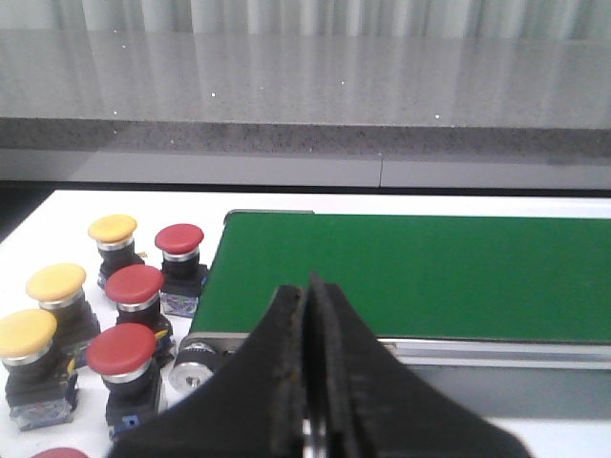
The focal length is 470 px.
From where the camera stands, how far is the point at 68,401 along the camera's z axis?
30.7 cm

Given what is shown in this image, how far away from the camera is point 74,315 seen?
337 millimetres

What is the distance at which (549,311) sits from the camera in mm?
310

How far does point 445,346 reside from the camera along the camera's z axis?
288mm

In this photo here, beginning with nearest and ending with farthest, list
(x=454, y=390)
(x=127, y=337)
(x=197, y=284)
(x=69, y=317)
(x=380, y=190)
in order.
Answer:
(x=127, y=337)
(x=454, y=390)
(x=69, y=317)
(x=197, y=284)
(x=380, y=190)

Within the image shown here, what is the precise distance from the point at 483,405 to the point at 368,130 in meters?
0.33

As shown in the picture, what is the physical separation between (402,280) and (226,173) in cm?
32.1

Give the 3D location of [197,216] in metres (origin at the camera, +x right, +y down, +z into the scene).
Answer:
(-0.128, 0.010, 0.548)

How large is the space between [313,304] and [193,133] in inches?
18.96

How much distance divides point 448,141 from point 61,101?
48.9 centimetres

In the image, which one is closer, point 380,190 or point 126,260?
point 126,260

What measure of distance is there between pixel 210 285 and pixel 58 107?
0.40 meters

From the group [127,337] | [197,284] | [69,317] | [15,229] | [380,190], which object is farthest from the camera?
[380,190]

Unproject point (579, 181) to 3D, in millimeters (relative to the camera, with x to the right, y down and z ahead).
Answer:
(341, -33, 591)

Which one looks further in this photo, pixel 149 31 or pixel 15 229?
pixel 149 31

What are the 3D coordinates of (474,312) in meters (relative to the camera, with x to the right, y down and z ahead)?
(0.110, 0.069, 0.308)

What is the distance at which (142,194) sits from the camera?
1.948 ft

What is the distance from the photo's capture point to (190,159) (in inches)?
22.98

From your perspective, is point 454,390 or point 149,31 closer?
point 454,390

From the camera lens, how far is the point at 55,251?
482 millimetres

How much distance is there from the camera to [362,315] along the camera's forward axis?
306 mm

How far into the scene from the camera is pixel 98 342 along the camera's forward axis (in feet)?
0.91

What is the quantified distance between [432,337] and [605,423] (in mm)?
141
